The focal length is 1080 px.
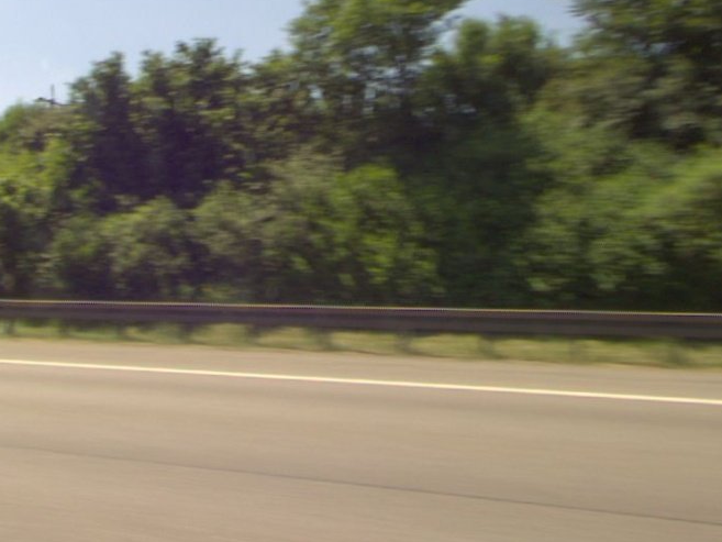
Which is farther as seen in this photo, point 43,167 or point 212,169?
point 43,167

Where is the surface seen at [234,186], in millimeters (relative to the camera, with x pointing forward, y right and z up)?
(26716, -3159, 2009)

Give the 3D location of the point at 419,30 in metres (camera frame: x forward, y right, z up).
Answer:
(24.70, 1.22, 5.18)

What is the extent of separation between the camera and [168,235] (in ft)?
83.3

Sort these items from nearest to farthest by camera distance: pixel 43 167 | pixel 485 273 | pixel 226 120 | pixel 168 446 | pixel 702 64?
1. pixel 168 446
2. pixel 485 273
3. pixel 702 64
4. pixel 226 120
5. pixel 43 167

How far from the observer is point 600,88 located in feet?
83.5

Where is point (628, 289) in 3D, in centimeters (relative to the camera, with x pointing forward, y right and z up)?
(2201, 497, -32)

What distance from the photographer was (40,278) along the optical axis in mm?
26589

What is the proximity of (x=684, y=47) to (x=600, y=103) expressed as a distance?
3449mm

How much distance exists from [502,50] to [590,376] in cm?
1425

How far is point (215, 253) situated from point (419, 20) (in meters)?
6.85

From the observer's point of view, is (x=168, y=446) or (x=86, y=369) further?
(x=86, y=369)

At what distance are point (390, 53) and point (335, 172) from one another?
299cm

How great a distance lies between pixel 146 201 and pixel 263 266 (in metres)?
4.59

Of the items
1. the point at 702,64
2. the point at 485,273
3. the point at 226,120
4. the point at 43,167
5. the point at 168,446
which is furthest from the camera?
the point at 43,167

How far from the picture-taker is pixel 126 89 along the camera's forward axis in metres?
27.8

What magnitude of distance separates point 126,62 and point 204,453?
2136 centimetres

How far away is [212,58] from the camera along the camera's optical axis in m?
28.6

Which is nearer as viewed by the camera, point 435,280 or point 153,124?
point 435,280

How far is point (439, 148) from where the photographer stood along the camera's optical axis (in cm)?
2633

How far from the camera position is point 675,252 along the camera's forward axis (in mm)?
21808

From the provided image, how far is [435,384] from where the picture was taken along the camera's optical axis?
13345 millimetres

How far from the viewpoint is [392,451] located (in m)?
8.68
